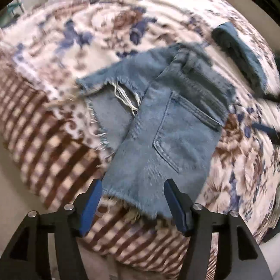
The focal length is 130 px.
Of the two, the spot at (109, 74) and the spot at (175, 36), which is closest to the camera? the spot at (109, 74)
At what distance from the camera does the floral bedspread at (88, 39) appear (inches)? 10.0 inches
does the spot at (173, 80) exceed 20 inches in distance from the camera no
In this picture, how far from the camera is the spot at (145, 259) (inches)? 9.7 inches
